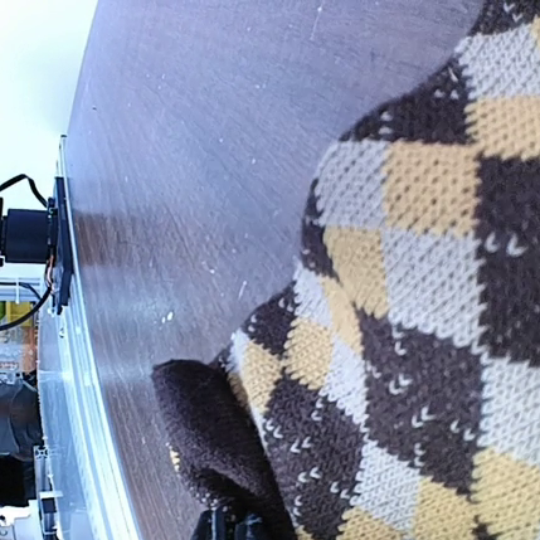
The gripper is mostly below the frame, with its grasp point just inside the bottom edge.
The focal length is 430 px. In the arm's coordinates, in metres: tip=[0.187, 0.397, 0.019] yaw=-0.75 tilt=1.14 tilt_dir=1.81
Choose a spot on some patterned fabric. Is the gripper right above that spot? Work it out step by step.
Patterned fabric: pixel (427, 384)
Spot straight below the gripper: (274, 517)
Error right in the picture ≈ 0.052 m
Error up in the picture ≈ 0.037 m
Picture right, in the arm's axes = (cos(yaw), sin(yaw)) = (cos(-0.75), sin(-0.75)) = (0.732, -0.682)
Picture up, in the arm's axes = (-sin(yaw), cos(yaw)) = (0.682, 0.732)
Move = error right · picture right + error up · picture up = 0.052 · (0.732, -0.682) + 0.037 · (0.682, 0.732) = (0.063, -0.008) m
Target = tip + move = (0.187, 0.397) + (0.063, -0.008) = (0.250, 0.389) m
Distance to move = √(0.063² + (-0.008)²) = 0.064 m
Lined up (within 0.02 m)? 0.064 ≥ 0.02, so no
